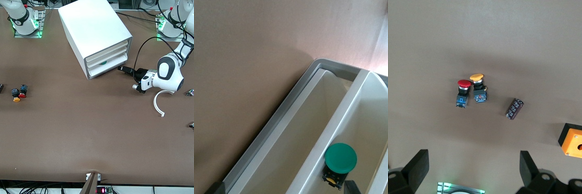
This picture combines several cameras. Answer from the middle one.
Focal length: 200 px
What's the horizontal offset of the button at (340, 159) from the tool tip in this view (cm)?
5.7 centimeters right to line up with the button at (340, 159).

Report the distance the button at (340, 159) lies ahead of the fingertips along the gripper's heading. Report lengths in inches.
Around 2.4 inches forward.

